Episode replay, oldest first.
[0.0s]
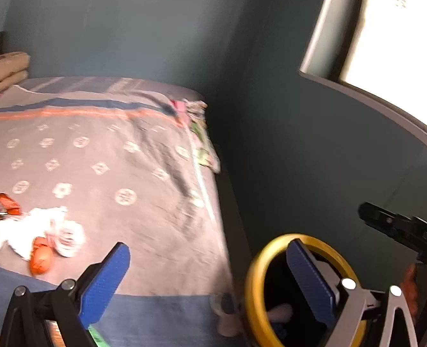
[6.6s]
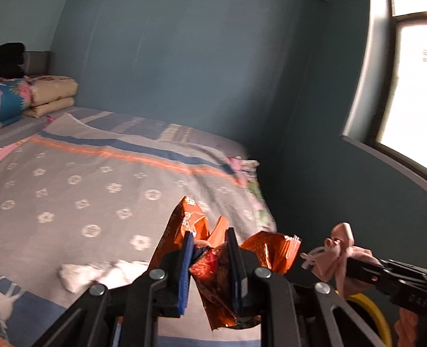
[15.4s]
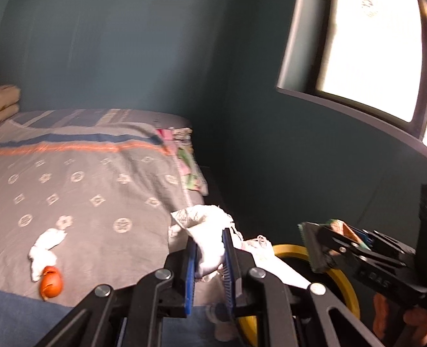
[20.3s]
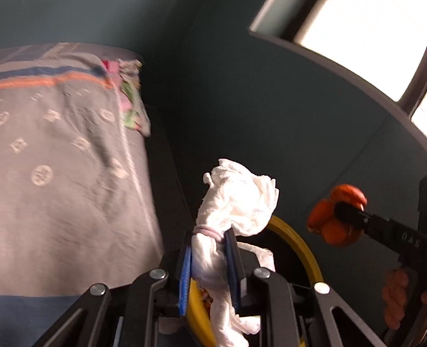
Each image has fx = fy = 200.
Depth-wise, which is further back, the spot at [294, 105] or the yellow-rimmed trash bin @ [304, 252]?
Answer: spot at [294, 105]
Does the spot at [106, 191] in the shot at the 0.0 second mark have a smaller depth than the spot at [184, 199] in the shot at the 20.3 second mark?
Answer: Yes.
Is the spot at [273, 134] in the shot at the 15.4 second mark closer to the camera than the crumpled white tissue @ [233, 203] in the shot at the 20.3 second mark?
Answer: No.
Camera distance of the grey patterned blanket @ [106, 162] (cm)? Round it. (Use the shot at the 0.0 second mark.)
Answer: 46
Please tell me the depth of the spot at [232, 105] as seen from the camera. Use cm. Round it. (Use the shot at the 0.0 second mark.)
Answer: 168
